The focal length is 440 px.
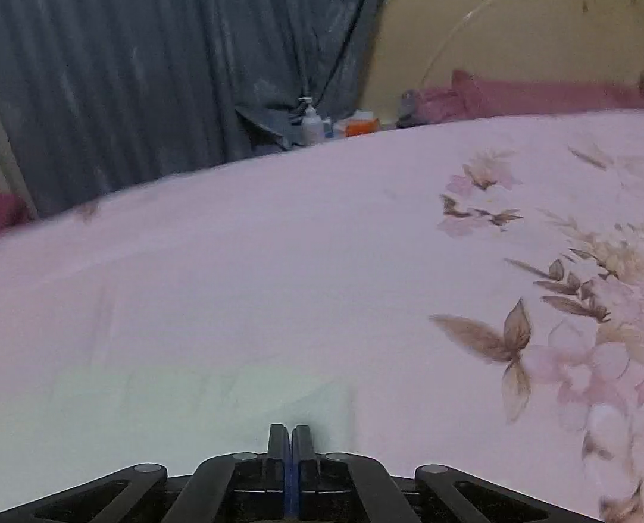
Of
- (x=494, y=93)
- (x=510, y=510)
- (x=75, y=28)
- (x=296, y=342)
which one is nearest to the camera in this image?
(x=510, y=510)

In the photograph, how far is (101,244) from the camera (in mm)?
292

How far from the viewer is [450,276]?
0.226 m

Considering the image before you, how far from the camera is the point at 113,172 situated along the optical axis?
1.348m

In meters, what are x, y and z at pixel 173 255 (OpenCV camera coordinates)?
(-0.093, -0.005, 0.267)

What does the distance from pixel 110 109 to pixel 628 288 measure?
1418 millimetres

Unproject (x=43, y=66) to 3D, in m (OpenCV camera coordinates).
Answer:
(-0.846, -0.654, 1.094)

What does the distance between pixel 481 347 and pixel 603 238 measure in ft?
0.424

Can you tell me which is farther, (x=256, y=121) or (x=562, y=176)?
(x=256, y=121)

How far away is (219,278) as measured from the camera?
0.798 ft

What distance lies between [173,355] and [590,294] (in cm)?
21.4

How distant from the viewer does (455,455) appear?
14.5 centimetres

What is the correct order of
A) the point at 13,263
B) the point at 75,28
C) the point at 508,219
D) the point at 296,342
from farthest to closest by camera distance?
the point at 75,28
the point at 13,263
the point at 508,219
the point at 296,342

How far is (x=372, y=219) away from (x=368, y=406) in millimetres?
136

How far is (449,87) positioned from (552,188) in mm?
1232

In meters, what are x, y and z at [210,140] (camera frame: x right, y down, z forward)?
(-0.346, -0.394, 1.350)

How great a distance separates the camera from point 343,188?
306mm

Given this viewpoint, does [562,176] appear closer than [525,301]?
No

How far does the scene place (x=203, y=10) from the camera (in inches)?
44.41

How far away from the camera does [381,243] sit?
25.4 cm

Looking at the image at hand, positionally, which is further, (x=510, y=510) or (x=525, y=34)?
(x=525, y=34)

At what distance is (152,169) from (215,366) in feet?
4.409

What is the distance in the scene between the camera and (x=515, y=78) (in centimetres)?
138.0
